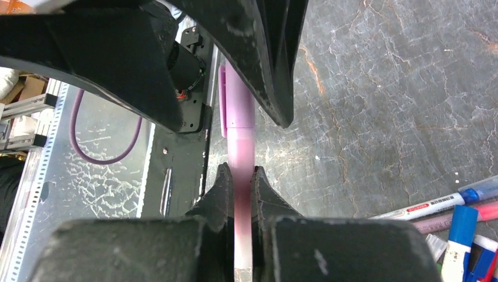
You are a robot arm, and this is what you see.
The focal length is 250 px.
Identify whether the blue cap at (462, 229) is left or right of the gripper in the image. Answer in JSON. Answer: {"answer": "right"}
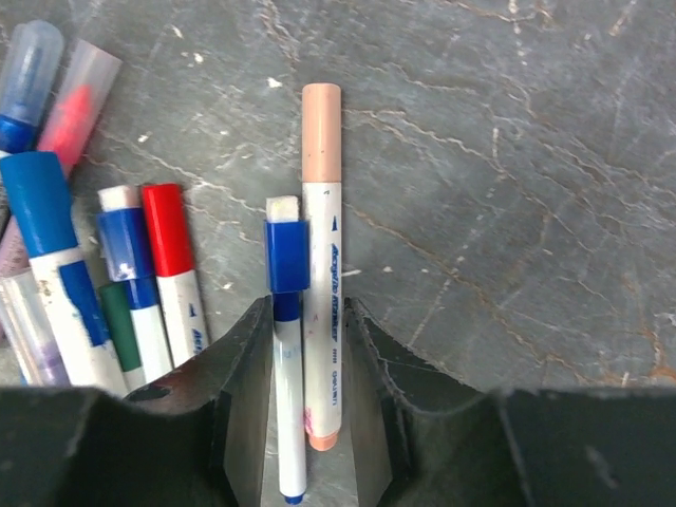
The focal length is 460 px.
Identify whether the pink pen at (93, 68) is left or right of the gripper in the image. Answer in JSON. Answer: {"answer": "left"}
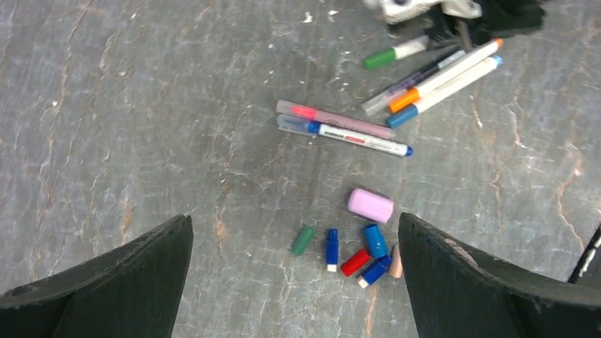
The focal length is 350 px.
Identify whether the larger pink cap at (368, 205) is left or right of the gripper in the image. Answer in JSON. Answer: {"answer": "right"}
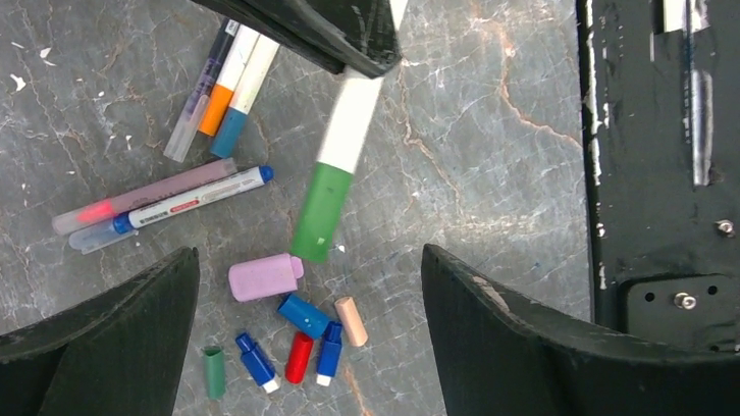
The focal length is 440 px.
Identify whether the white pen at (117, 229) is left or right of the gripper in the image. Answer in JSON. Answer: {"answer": "left"}
